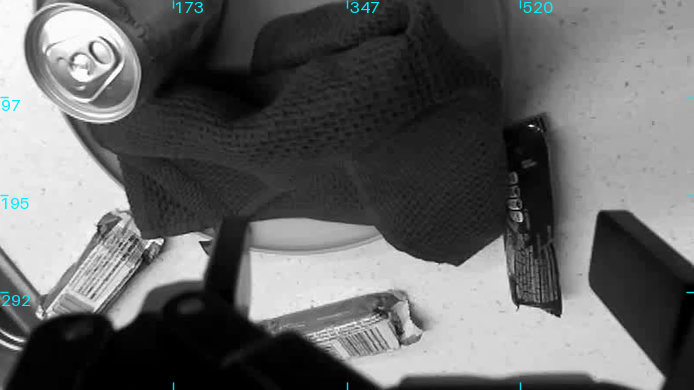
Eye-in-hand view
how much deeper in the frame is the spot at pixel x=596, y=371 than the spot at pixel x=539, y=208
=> 10.9cm
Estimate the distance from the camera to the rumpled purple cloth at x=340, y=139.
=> 27.7cm
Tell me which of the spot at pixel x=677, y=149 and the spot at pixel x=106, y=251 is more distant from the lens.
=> The spot at pixel x=106, y=251
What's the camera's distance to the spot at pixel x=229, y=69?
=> 36.7cm
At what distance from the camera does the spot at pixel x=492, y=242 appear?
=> 42.4cm
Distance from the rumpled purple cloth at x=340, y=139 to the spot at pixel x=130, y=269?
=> 24.4cm
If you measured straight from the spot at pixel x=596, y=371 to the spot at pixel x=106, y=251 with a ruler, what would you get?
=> 36.2cm
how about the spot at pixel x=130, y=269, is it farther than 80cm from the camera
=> No
